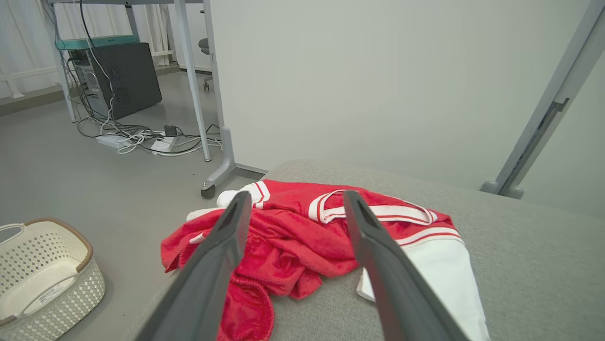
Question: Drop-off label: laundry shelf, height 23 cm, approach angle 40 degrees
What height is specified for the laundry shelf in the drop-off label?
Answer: The specified height is 23 cm.

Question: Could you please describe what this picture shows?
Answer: Two dark gripper fingers extend over crumpled red and white fabric on a grey surface, with a basket to the left and a desk with cables in the background.

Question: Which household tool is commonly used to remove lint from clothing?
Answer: A lint roller.

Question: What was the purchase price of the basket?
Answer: The photo cannot show that.

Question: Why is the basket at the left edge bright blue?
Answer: It is not blue; it is cream-coloured.

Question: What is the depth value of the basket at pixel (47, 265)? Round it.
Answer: 0.61 meters.

